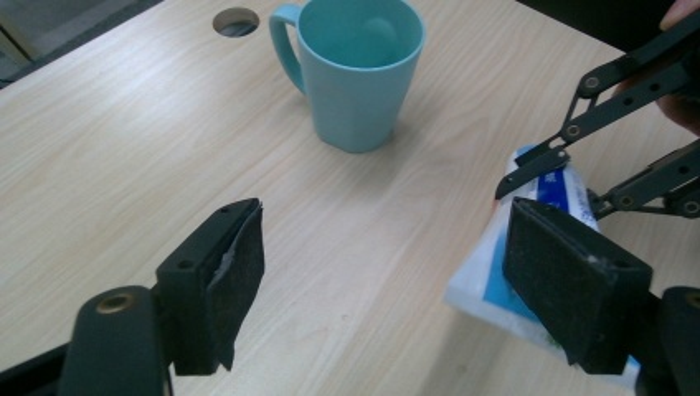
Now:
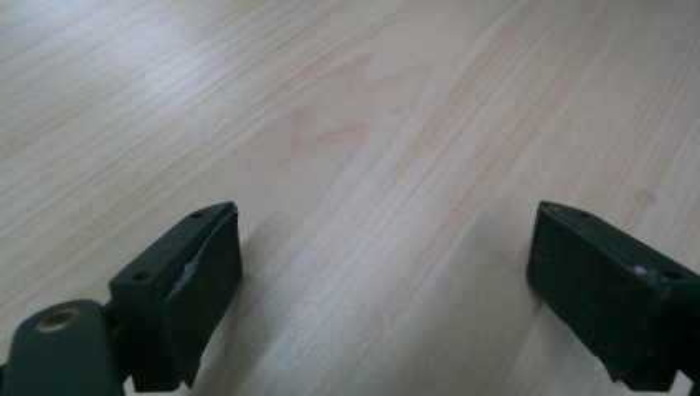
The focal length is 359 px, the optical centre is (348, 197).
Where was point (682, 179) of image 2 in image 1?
[483, 354]
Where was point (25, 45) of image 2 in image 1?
[131, 271]
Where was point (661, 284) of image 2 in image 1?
on the gripper
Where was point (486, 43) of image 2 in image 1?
[396, 261]
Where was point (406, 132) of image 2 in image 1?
[349, 330]
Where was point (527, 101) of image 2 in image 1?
[413, 305]
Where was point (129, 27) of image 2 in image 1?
hidden
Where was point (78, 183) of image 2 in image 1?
hidden
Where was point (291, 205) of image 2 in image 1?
[290, 380]
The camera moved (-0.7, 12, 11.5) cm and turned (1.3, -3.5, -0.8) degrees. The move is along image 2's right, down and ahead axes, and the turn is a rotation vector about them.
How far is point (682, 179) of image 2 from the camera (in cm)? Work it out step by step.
Same point in image 1: (483, 354)
Lens distortion: small
With the camera's turn undone = (483, 354) rotated by (-1.3, 3.5, 0.8) degrees = (508, 370)
Parallax in y = 370 - 179 = 191 px
Pixels from centre = 370 - 197 = 173 px
Depth = (focal length × move down - pixels from centre × move ahead) / parallax = (359 × 12 - 173 × 11.5) / 191 = (4308 - 1989.5) / 191 = 2318.5 / 191 = 12.1 cm
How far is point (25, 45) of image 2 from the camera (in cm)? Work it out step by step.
Same point in image 1: (131, 271)
Lens distortion: small
With the camera's turn undone = (131, 271) rotated by (-1.3, 3.5, 0.8) degrees = (158, 274)
Parallax in y = 274 - 45 = 229 px
Pixels from centre = 274 - 197 = 77 px
Depth = (focal length × move down - pixels from centre × move ahead) / parallax = (359 × 12 - 77 × 11.5) / 229 = (4308 - 885.5) / 229 = 3422.5 / 229 = 14.9 cm
